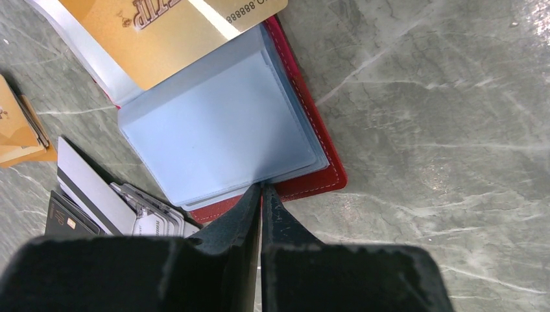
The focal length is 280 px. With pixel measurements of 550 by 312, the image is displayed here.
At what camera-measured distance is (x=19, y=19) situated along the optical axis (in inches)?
6.68

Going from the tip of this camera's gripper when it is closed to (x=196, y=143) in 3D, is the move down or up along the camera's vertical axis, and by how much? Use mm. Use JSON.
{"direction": "up", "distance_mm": 24}

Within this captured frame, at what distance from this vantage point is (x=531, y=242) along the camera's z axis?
117 millimetres

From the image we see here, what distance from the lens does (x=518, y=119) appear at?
100mm

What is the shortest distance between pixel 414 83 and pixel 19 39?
234mm

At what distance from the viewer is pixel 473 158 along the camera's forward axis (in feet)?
0.364

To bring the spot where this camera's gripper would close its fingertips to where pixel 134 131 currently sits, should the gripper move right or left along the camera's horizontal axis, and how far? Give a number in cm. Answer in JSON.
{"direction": "left", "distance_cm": 6.7}

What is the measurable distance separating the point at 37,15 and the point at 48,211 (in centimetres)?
17.4

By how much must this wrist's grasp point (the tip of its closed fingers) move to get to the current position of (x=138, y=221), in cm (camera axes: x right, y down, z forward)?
(-9.2, 2.8, 5.1)

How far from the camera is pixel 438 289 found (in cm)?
3.1

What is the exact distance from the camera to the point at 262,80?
0.381 ft

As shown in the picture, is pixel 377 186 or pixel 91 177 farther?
pixel 91 177

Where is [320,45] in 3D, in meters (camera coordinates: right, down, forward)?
(0.019, -0.046, 0.113)

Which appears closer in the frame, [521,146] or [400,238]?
[521,146]

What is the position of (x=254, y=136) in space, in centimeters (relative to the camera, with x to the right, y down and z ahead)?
(-0.9, -1.0, 12.9)

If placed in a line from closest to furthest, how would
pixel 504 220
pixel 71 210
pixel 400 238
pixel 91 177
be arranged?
pixel 504 220 → pixel 400 238 → pixel 91 177 → pixel 71 210

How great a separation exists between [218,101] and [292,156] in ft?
0.137

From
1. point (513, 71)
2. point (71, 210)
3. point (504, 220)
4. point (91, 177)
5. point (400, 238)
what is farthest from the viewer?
point (71, 210)

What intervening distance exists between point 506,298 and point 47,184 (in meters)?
0.339

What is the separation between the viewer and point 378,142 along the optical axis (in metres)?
0.122

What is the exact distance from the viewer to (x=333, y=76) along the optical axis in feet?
0.384

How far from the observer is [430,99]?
107mm

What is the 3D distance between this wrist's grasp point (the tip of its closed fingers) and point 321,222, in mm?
37

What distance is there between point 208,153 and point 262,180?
0.099 ft

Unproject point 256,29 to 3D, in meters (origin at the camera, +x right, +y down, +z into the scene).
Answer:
(-0.007, -0.051, 0.111)

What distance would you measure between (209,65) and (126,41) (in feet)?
0.129

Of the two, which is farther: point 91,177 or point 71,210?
point 71,210
